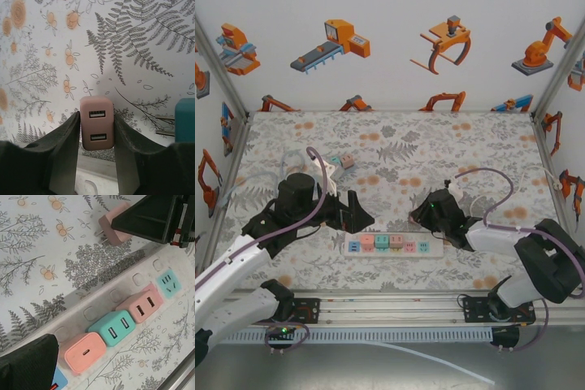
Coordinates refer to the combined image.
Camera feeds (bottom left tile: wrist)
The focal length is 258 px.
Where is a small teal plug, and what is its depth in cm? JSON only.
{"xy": [167, 281], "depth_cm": 37.4}
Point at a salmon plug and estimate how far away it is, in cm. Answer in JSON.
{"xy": [83, 350], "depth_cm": 25.6}
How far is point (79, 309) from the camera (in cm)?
30.2
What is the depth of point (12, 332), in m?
0.29
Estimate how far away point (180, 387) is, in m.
0.40
